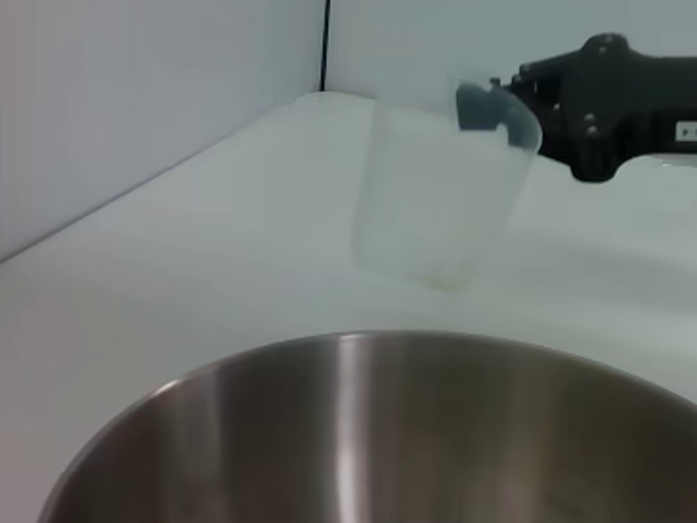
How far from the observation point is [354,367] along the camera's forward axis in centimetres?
40.0

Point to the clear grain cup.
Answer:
[438,199]

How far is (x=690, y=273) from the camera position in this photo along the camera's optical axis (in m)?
0.68

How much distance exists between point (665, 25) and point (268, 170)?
1.006 feet

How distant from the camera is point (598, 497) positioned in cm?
39.5

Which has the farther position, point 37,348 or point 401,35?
point 401,35

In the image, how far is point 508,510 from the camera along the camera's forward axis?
1.330ft

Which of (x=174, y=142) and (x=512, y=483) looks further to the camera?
(x=174, y=142)

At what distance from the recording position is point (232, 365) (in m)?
0.37

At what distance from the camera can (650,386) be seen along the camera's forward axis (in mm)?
397

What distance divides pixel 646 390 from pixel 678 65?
6.51 inches

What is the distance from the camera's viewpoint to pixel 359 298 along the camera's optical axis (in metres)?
0.62

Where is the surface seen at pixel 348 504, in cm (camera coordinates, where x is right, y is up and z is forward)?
(0.0, -8.3, 40.2)

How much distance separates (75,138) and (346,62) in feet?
1.07

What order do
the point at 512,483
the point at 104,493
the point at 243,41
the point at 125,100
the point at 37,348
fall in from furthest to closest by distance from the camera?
the point at 243,41 > the point at 125,100 > the point at 37,348 > the point at 512,483 > the point at 104,493

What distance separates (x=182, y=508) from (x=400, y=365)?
0.09 meters

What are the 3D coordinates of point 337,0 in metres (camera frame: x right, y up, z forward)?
(-0.009, 0.208, 0.917)

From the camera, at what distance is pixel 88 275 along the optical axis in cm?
62.4
